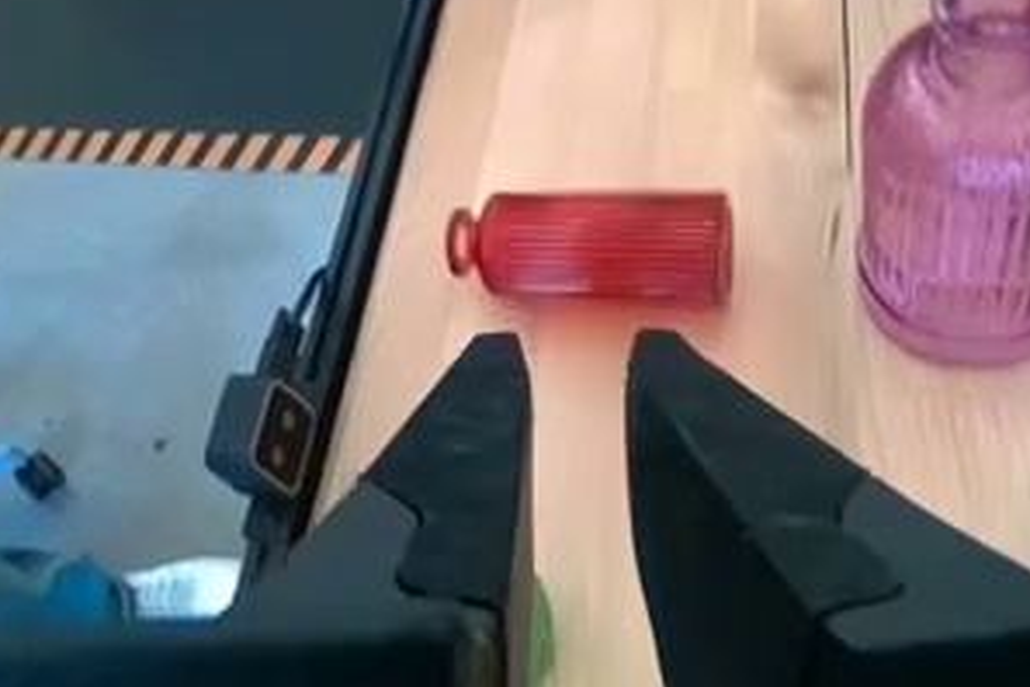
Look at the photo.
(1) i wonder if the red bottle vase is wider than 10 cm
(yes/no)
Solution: No
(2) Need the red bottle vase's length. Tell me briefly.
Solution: Best guess, 14.0 cm.
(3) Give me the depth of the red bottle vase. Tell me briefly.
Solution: Maybe 50.5 cm.
